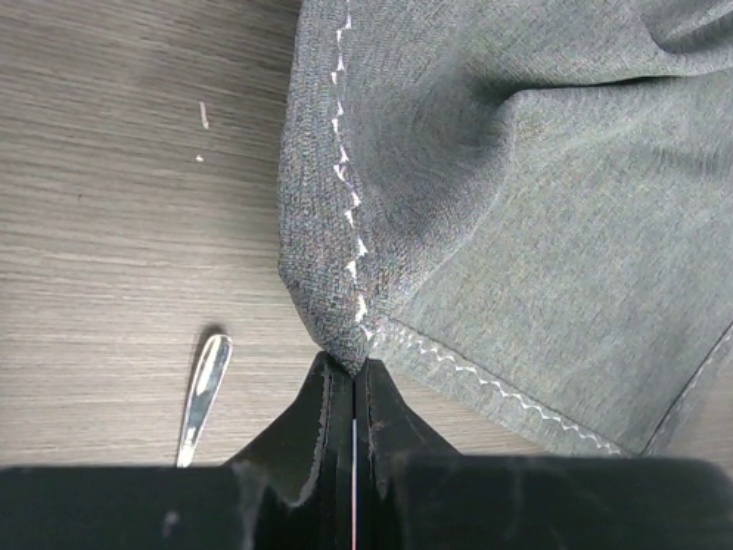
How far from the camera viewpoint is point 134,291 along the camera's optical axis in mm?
251

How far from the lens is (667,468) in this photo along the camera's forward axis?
0.034m

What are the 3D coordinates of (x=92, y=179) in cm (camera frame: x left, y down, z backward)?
(10.9, -3.8, -23.0)

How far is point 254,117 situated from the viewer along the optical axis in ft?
0.821

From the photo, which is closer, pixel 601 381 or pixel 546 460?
pixel 546 460

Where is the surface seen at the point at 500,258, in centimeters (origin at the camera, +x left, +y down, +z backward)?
(-7.6, -0.9, -32.7)

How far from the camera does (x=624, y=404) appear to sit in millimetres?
423

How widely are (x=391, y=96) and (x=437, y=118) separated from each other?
0.093 feet

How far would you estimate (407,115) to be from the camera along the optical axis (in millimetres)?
270

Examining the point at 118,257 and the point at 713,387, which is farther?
the point at 713,387

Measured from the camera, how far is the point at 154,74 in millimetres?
229

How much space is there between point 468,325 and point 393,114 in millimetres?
132

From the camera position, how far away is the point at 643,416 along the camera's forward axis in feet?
1.439

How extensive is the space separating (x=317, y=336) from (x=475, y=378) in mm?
227

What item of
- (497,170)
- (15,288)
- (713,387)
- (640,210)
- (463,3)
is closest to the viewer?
(15,288)

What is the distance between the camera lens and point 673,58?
0.317 meters

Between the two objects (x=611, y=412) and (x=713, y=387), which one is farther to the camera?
(x=713, y=387)

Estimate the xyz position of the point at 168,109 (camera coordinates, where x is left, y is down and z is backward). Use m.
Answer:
(0.080, -0.067, -0.235)

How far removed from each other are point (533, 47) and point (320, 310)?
208 mm

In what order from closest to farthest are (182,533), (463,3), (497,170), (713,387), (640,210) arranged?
(182,533) → (463,3) → (497,170) → (640,210) → (713,387)

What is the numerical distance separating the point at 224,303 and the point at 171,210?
0.163 ft

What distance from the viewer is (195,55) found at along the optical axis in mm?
233

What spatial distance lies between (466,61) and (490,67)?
0.013 metres
